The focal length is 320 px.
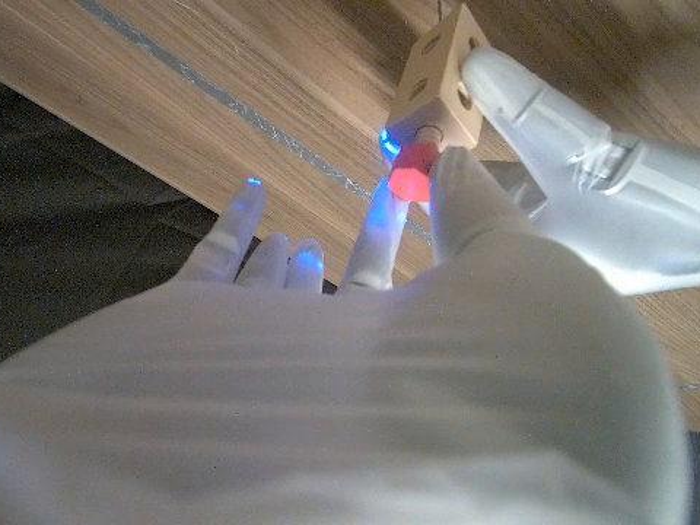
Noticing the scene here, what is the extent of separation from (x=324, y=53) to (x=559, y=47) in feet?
0.564

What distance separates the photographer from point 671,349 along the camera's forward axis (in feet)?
1.626

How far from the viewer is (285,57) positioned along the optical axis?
0.975ft

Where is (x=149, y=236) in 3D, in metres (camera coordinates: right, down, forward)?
(-0.339, -0.040, 0.512)

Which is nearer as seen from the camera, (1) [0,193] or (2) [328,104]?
(2) [328,104]

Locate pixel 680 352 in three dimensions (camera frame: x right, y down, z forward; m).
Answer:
(0.447, 0.115, 0.495)

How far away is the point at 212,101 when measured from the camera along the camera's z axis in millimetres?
361

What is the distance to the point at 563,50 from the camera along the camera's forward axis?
0.794ft

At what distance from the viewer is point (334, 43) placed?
276 millimetres

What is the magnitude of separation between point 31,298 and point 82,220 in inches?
4.95

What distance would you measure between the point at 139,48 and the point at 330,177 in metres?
0.242

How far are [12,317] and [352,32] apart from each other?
53.0 cm

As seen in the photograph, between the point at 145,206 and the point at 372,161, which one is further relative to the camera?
the point at 145,206

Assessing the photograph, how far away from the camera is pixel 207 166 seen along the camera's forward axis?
0.464m

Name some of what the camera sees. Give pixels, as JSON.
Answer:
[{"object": "red-headed screw", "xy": [410, 172]}]

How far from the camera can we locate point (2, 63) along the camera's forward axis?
0.412m

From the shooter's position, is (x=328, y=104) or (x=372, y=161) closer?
(x=328, y=104)

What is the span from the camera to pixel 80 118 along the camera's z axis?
46.2 centimetres
